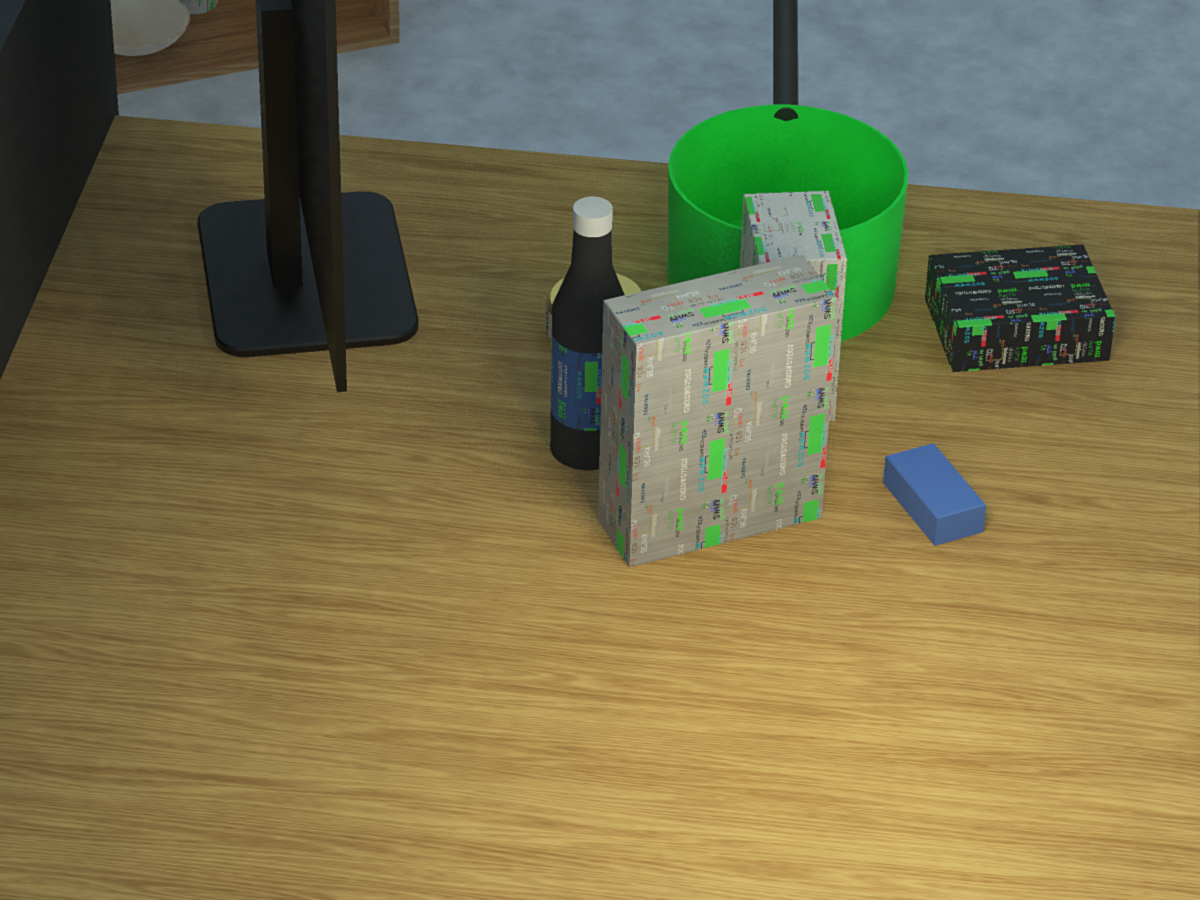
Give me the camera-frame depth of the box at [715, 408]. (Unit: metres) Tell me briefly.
Roughly 2.72m from the viewpoint.
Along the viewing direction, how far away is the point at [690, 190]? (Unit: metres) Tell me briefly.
Somewhere near 3.09m.
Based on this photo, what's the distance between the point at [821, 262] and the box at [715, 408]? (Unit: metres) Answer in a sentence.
My estimate is 0.18m.
